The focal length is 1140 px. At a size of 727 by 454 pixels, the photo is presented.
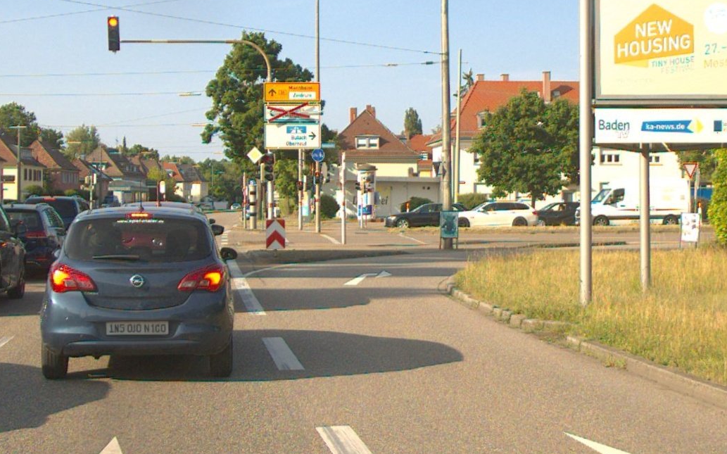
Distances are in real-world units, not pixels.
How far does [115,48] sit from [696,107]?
1040 inches

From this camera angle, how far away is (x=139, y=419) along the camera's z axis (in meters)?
8.30

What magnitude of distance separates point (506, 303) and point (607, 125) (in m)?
2.96

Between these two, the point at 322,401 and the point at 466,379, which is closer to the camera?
the point at 322,401

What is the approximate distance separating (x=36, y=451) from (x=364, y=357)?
506cm

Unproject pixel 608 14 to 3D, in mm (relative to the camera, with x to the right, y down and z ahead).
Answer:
(3404, -2819, 15702)

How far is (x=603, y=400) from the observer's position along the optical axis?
9431 mm

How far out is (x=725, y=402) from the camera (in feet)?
30.8

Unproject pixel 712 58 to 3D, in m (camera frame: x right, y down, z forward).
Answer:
(4.87, -2.25, 15.77)

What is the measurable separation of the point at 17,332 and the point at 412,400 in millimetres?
6287

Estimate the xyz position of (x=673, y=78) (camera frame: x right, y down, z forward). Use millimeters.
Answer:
(4315, -1969, 15759)

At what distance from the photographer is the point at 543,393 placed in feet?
31.9

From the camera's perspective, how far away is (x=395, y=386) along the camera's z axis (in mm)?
9924

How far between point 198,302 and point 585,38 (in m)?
7.97

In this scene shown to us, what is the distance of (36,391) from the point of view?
9430 mm

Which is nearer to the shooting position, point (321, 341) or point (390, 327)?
point (321, 341)

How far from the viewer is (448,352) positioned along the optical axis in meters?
12.3

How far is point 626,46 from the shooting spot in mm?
15724

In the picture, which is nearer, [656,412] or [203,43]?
[656,412]

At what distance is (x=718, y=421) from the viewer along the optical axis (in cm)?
854

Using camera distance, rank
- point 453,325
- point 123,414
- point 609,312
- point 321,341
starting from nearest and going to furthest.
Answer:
point 123,414 → point 321,341 → point 609,312 → point 453,325

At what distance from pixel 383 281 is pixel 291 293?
161 inches

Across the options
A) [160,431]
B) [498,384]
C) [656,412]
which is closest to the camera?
[160,431]
